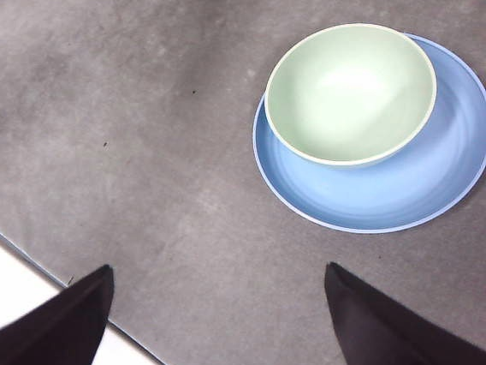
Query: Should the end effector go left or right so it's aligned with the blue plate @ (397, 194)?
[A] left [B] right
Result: B
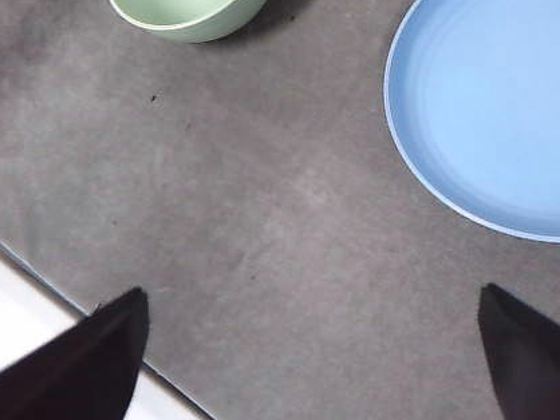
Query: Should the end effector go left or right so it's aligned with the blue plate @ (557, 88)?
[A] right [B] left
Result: A
